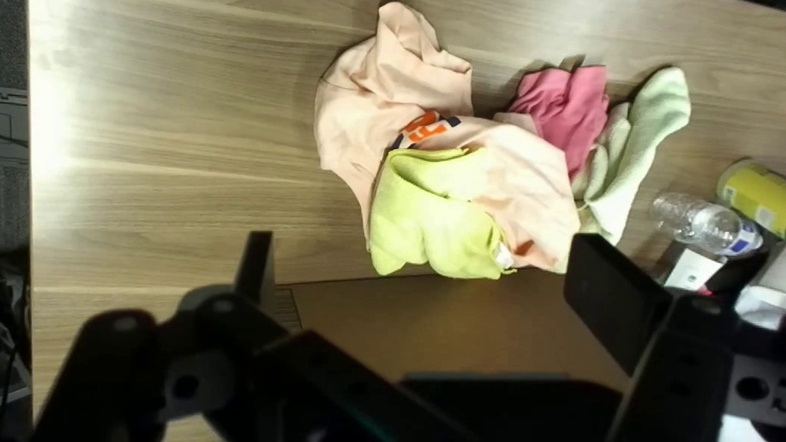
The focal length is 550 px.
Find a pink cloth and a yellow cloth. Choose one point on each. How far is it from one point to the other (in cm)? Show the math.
Pink cloth: at (560, 96), depth ≈ 61.9 cm
Yellow cloth: at (431, 227), depth ≈ 60.2 cm
Gap across the image ≈ 20.9 cm
Depth gap = 61.9 − 60.2 = 1.7 cm
Straight-line distance = √(gap across the image² + depth gap²) = √(20.9² + 1.7²) = 21.0 cm
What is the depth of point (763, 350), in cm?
11.1
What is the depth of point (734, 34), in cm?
64.5
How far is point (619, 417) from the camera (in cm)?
7.6
